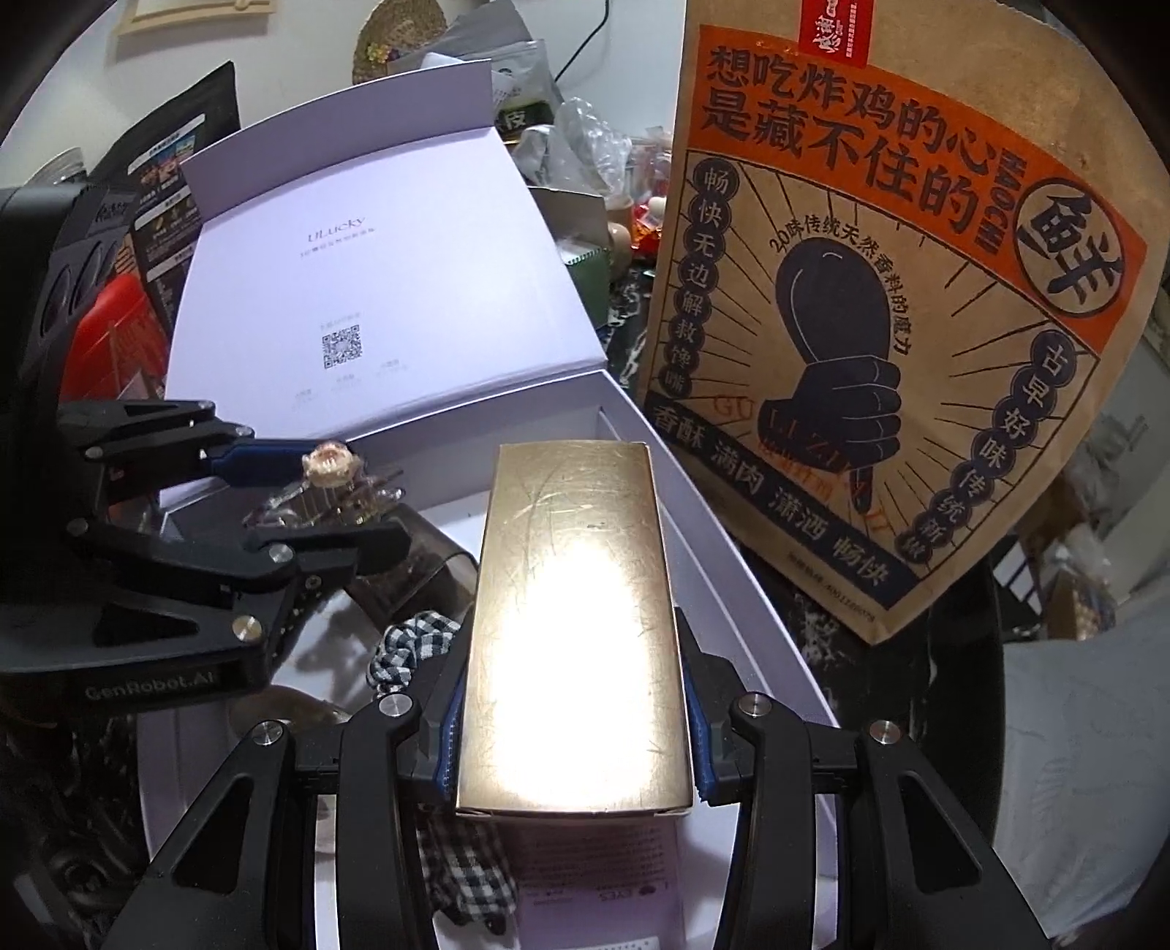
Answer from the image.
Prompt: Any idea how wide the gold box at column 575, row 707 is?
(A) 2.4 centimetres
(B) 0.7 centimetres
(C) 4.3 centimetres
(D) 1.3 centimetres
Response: (C) 4.3 centimetres

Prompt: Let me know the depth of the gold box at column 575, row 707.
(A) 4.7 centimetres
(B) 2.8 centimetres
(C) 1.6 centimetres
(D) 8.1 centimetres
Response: (D) 8.1 centimetres

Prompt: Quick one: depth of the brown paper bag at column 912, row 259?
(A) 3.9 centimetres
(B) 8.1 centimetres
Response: (B) 8.1 centimetres

